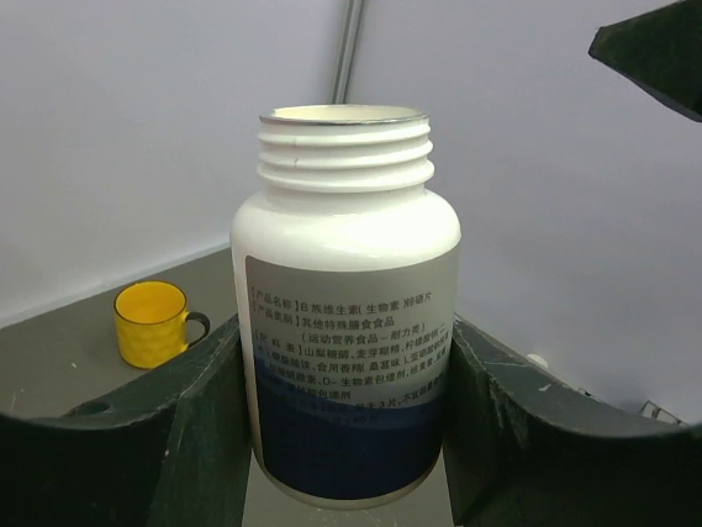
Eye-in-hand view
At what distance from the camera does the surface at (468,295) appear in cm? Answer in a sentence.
The surface at (468,295) lies at roughly 92.9 centimeters from the camera.
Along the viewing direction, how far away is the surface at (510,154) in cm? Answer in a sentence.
The depth at the surface at (510,154) is 78.5 centimeters.
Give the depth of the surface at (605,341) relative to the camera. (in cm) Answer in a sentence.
From the lens, the surface at (605,341) is about 78.6 centimeters away.
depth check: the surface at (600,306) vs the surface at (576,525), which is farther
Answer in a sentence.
Out of the surface at (600,306) and the surface at (576,525), the one further from the camera is the surface at (600,306).
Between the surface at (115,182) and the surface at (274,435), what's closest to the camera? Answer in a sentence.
The nearer to the camera, of the surface at (115,182) and the surface at (274,435), is the surface at (274,435).
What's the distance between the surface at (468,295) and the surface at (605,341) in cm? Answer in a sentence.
The estimated distance from the surface at (605,341) to the surface at (468,295) is 24.5 centimeters.
